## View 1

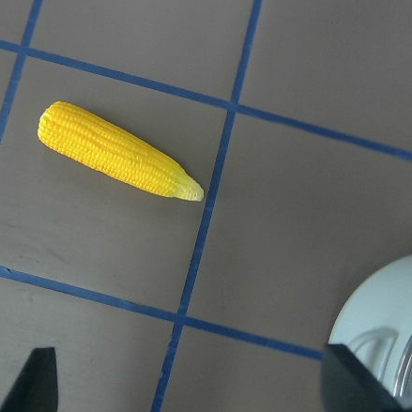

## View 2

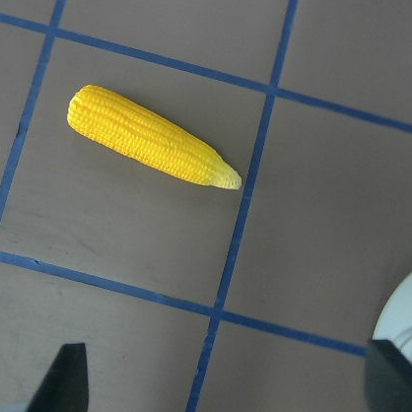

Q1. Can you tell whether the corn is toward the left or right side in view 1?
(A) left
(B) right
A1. A

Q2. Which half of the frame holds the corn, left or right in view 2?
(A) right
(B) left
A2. B

